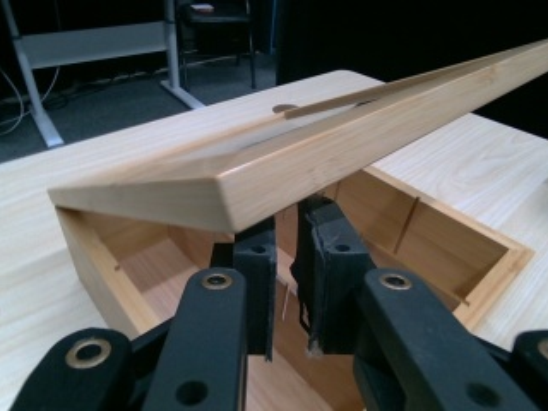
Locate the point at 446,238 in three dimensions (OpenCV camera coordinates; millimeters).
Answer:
(127, 25, 282)

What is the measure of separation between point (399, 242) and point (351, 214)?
48 mm

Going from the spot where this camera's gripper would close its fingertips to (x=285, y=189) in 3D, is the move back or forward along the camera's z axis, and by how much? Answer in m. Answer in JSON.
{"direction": "back", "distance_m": 0.032}

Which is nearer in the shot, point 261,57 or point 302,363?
point 302,363

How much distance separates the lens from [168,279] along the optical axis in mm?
296

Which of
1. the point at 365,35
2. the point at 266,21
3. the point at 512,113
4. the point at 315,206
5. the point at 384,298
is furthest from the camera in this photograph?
the point at 266,21

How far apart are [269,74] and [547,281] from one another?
8.386ft

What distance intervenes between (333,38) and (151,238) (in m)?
1.33

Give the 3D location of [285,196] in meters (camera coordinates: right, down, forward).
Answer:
(0.002, -0.002, 0.081)

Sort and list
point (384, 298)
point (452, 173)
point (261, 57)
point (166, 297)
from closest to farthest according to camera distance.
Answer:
point (384, 298) < point (166, 297) < point (452, 173) < point (261, 57)

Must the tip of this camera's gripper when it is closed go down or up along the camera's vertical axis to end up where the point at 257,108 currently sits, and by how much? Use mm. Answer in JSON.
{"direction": "up", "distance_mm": 161}

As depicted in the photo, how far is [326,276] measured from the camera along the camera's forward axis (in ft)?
0.25

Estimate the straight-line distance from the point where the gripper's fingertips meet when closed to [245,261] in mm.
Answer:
37

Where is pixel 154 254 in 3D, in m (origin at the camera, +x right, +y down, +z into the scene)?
(-0.103, 0.042, 0.316)

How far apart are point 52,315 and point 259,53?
117.70 inches

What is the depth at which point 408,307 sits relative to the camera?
0.07 metres

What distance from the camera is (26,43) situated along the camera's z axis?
1.65 metres

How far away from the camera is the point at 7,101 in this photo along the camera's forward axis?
195.4cm

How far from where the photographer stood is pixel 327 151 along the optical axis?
0.09 meters

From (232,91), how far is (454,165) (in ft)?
6.79

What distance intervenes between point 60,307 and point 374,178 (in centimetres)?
26.4

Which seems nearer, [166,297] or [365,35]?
[166,297]

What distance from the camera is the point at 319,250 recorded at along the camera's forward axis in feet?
0.26

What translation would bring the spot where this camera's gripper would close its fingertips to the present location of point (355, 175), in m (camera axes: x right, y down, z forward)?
(0.065, -0.032, 0.206)

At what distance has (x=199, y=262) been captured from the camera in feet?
1.00

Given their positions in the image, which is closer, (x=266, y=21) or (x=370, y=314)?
(x=370, y=314)

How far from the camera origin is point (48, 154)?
1.419ft
